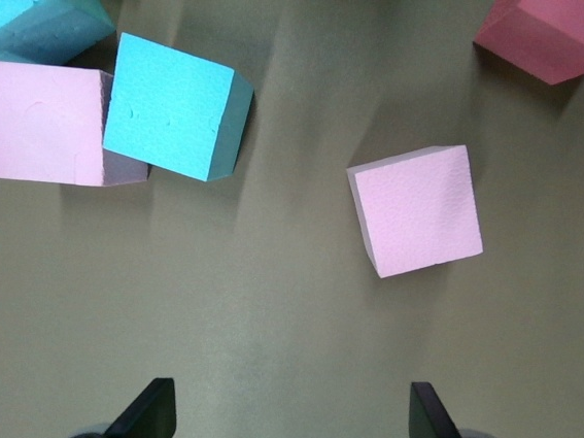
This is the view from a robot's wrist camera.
Which direction of camera yaw, right or left, would bring the sky blue block @ [178, 107] closer to the middle of the image? left
Which way, left or right in the image, would the sky blue block @ [178, 107] be shoved if the red block @ [558, 40] were pushed straight into it? left
To put the red block @ [558, 40] on the opposite side of the pink block @ [45, 112] in the camera's view, should it be moved left or right? left
Rotating the picture 90 degrees counterclockwise, which would sit farther right, the red block @ [558, 40] or the sky blue block @ [178, 107]? the sky blue block
In the picture, is moving to the pink block @ [45, 112] from the centre a move towards or away from the right edge? away from
